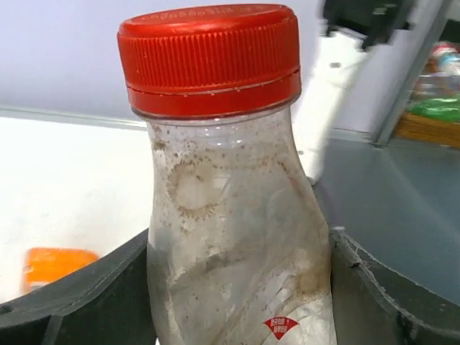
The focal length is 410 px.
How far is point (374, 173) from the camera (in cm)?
83.1
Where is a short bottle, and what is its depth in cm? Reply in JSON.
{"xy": [238, 244], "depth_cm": 9.9}
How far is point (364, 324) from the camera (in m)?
0.089
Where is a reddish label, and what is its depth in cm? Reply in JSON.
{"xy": [280, 322], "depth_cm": 11.0}
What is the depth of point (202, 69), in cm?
7.8
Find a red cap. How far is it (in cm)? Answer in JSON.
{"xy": [210, 56], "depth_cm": 7.7}
